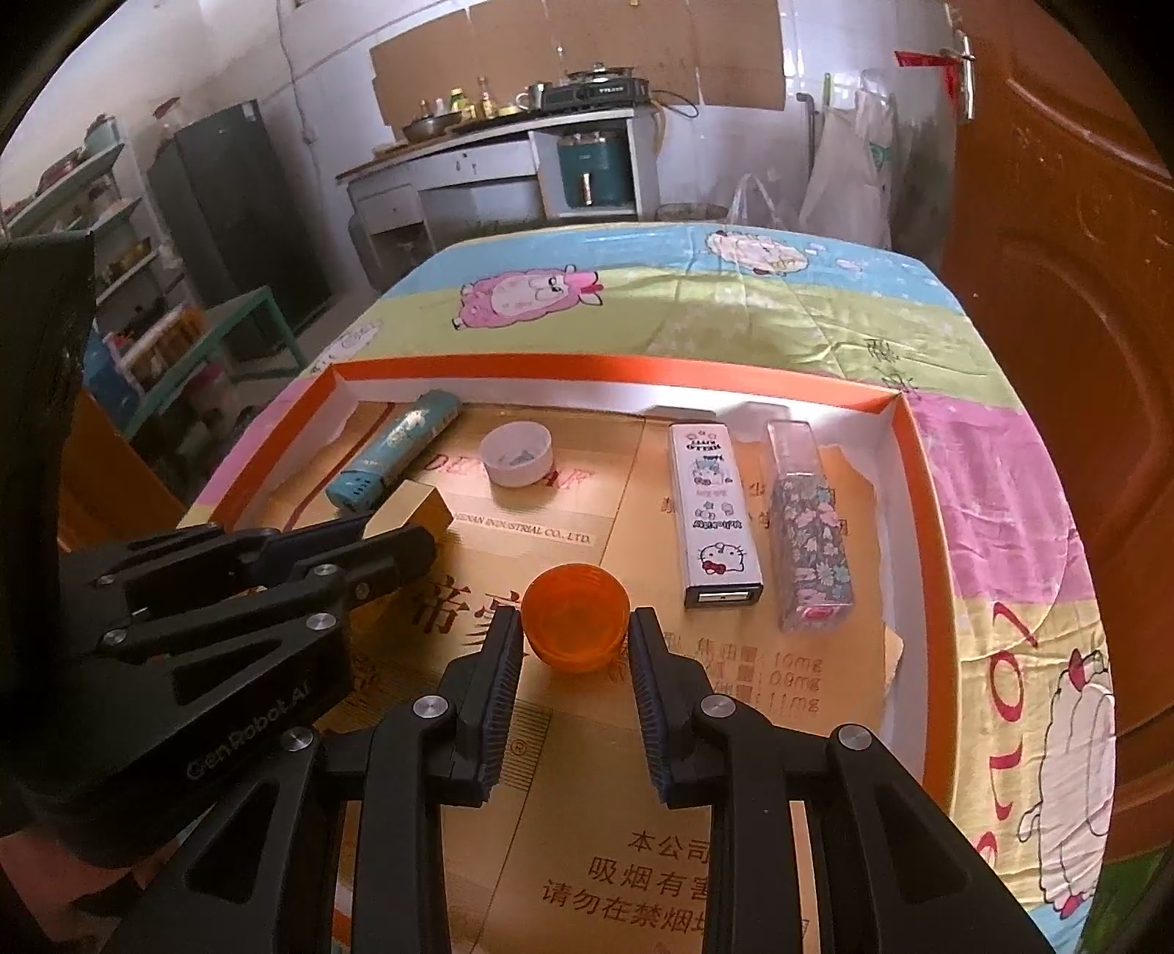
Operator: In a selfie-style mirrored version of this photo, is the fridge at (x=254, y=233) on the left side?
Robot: no
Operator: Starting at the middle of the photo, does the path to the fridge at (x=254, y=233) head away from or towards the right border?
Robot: away from
